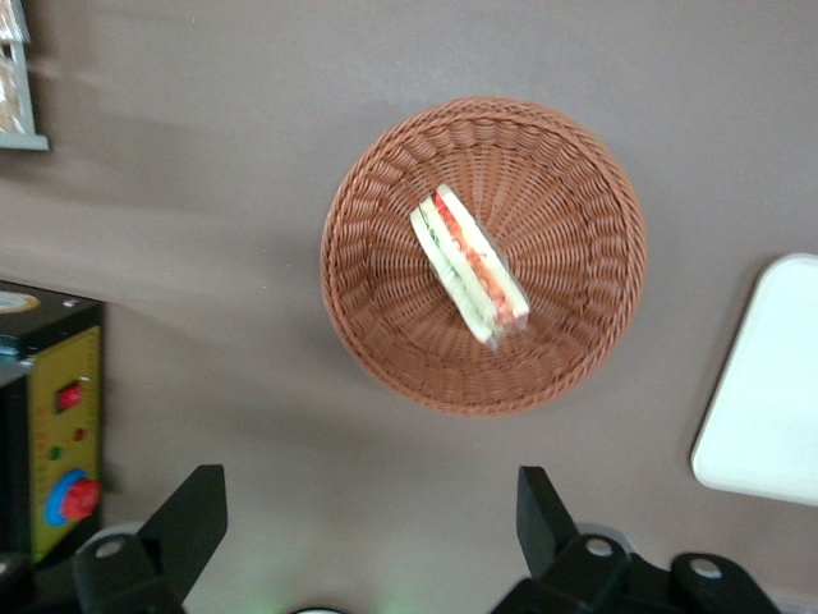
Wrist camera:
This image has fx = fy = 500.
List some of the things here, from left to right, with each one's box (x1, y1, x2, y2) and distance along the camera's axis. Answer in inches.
- black and yellow control box: [0, 281, 104, 567]; 17.8 in
- brown wicker basket: [322, 97, 645, 416]; 18.6 in
- wrapped sandwich: [410, 184, 529, 348]; 15.3 in
- white plastic tray: [693, 255, 818, 505]; 21.4 in

